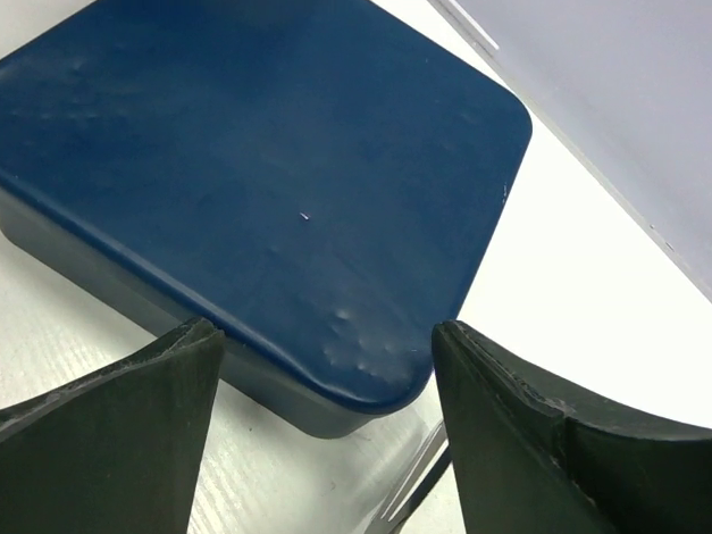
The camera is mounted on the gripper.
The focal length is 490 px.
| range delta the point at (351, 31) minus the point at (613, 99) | -5.9 in |
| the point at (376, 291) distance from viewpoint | 6.7 in |
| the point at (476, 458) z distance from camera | 4.4 in |
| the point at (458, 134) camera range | 8.6 in |
